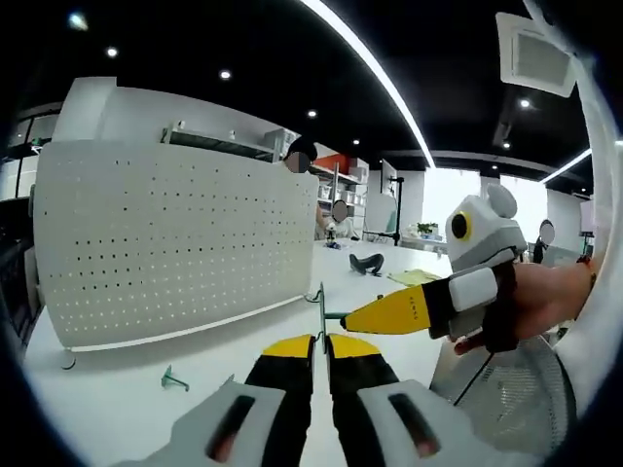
From this vantage point, how far off is the white perforated mounting plate at (x=175, y=243) in mm?
Answer: Maybe 314 millimetres.
Quick one: pixel (x=417, y=147) or pixel (x=214, y=225), which is farther out from the camera?
Answer: pixel (x=417, y=147)
Please verify whether the lens is less than 1000 millimetres from pixel (x=269, y=142). (Y/N)
Answer: N.
I need to know which is nearer the camera, pixel (x=389, y=76) or pixel (x=317, y=344).
Answer: That's pixel (x=317, y=344).
Please tell me the depth of pixel (x=186, y=216) as seen from the camera. [mm]
Answer: Close to 324 millimetres.
I'd like the distance from the camera to pixel (x=363, y=79). [mm]
Answer: Roughly 2268 millimetres.
